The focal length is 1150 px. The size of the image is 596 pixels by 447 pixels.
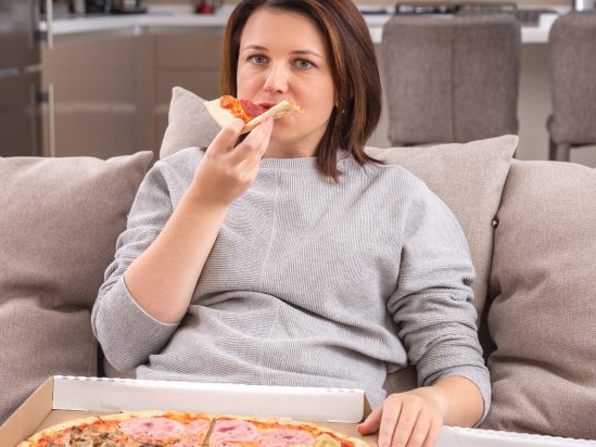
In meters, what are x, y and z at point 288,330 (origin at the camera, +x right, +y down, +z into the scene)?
(-0.01, 0.13, 1.45)

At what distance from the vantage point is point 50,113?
408cm

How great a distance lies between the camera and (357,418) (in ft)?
4.16

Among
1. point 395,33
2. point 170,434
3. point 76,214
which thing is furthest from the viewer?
point 395,33

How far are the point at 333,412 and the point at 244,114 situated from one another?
1.32 ft

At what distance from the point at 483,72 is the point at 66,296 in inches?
94.1

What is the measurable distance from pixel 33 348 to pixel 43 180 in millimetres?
247

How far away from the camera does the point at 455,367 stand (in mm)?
1425

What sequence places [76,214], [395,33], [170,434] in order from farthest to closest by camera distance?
[395,33] → [76,214] → [170,434]

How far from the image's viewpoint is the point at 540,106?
15.2ft

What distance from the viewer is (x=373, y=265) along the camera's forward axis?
1476 millimetres

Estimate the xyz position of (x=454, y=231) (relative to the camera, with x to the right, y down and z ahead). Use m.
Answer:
(0.21, 0.01, 1.55)

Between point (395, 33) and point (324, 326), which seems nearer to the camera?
point (324, 326)

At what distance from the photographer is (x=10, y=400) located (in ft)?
5.32

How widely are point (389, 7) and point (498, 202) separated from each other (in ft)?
13.6

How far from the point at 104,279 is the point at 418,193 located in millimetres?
464

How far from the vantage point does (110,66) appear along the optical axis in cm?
466

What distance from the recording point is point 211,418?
1225 mm

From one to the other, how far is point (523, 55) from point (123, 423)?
11.9ft

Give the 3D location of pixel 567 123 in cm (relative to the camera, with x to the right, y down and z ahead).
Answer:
(93, -35, 390)

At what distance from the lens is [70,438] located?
46.2 inches

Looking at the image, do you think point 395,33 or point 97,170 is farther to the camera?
point 395,33

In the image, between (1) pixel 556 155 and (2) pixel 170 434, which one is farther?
(1) pixel 556 155
